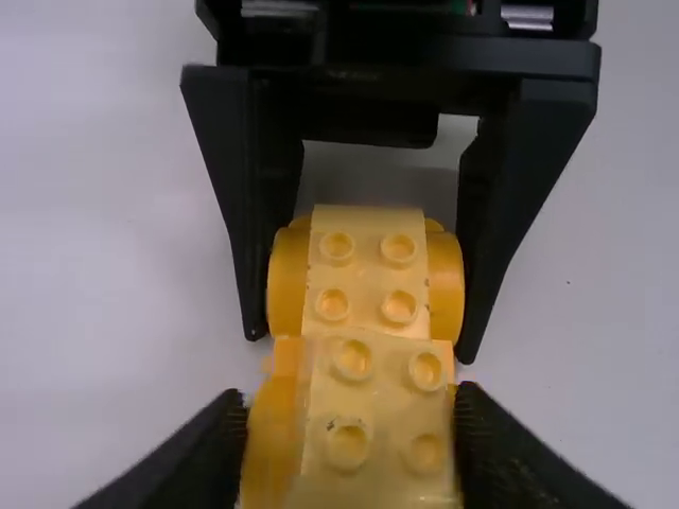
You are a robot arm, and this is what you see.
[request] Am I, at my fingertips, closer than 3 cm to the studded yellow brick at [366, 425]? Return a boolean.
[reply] true
